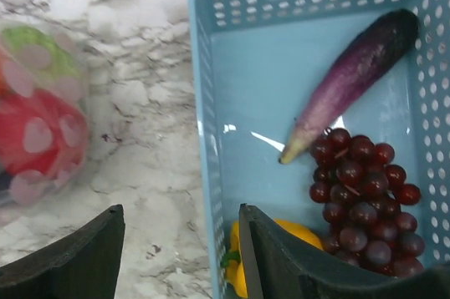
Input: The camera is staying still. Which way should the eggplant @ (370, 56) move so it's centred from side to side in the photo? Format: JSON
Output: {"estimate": "left"}
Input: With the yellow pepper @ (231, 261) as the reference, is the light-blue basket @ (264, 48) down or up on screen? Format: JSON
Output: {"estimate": "up"}
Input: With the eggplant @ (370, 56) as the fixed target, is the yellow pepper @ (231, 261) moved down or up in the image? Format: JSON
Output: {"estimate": "up"}
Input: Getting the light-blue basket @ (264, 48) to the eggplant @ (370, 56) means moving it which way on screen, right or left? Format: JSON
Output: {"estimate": "right"}
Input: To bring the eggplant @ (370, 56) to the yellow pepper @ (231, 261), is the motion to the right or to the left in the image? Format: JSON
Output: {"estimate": "left"}
